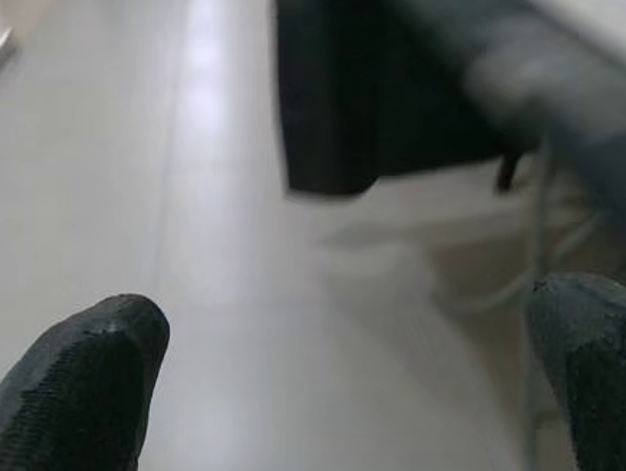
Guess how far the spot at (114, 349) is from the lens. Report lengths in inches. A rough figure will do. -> 3
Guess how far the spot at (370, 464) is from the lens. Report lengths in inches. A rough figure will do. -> 32
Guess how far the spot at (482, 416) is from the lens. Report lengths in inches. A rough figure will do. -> 33
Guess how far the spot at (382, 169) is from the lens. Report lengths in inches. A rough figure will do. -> 35
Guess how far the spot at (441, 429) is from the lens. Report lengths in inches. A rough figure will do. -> 33
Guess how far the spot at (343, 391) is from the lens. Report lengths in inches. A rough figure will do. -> 35
